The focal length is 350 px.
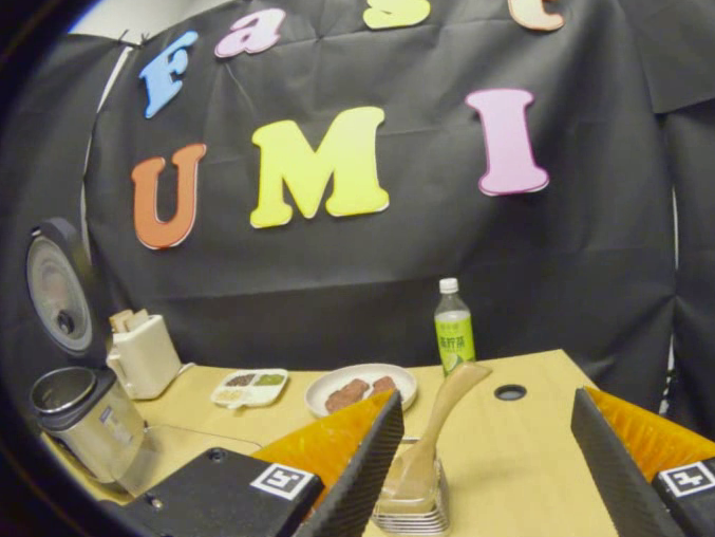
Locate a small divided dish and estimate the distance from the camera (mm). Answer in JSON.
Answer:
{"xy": [250, 388], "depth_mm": 628}

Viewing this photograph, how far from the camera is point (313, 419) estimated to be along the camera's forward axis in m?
0.498

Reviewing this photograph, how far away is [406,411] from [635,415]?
444 mm

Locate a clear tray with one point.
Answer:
(184,447)

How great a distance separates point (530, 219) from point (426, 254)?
0.856 feet

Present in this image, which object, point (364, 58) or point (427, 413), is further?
point (364, 58)

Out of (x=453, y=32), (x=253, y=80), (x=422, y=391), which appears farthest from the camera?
(x=253, y=80)

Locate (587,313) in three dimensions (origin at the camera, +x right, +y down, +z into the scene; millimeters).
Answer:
(558, 134, 692)

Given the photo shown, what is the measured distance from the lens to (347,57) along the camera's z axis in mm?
766

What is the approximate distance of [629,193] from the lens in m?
0.615

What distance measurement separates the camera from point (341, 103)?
2.563 ft

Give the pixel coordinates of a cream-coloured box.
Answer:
(143, 353)

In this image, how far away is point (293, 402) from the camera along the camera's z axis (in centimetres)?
56.8

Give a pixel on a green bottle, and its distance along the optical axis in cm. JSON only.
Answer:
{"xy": [453, 331], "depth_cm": 53.1}

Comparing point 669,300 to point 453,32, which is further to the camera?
point 453,32

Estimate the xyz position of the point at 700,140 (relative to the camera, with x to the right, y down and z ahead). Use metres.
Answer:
(0.762, -0.363, 0.430)

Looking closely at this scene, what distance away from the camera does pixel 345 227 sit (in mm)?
796

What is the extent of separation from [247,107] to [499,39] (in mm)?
706

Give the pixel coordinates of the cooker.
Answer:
(87, 415)

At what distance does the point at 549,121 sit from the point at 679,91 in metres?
0.390

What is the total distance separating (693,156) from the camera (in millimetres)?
468

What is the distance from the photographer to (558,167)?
2.185 feet

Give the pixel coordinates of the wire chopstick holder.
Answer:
(413, 502)
